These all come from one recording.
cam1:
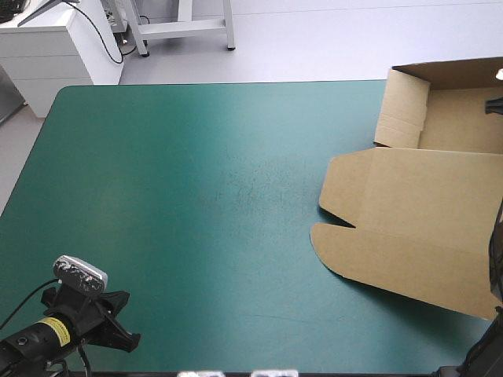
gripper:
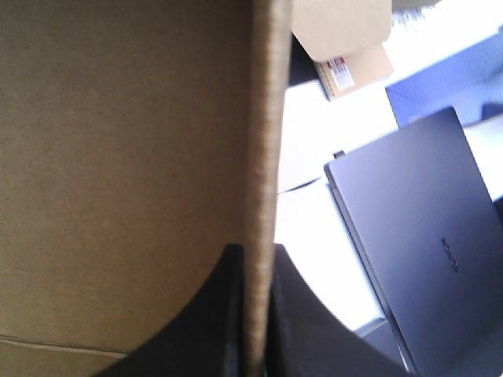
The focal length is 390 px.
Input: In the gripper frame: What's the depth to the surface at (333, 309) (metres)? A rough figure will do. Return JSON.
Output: {"estimate_m": 0.47}
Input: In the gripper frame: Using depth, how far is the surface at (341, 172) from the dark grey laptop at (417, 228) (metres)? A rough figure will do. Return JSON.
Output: {"estimate_m": 0.13}
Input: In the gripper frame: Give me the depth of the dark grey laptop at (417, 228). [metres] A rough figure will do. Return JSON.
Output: {"estimate_m": 0.50}
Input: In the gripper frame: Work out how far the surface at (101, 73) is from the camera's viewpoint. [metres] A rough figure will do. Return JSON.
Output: {"estimate_m": 0.15}
